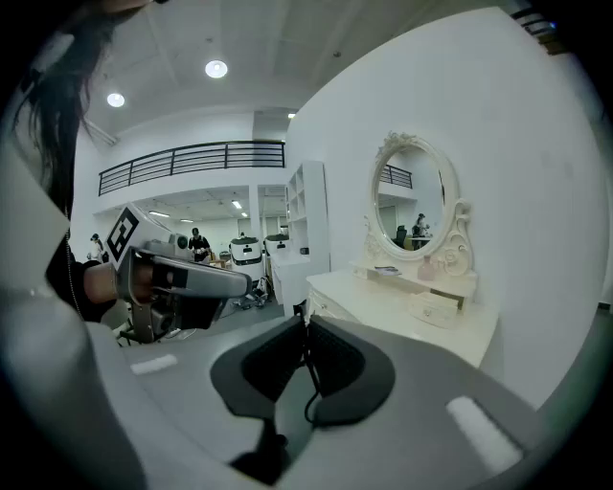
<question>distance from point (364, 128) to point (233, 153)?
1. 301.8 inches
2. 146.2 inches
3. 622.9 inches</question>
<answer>2.</answer>
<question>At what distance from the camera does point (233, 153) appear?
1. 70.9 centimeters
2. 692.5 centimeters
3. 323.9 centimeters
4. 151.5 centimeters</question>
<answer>3.</answer>
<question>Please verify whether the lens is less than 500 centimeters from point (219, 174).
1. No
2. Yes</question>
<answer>2.</answer>
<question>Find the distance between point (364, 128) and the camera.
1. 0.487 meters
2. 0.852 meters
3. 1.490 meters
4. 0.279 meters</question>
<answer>2.</answer>
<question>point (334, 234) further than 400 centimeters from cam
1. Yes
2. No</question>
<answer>2.</answer>
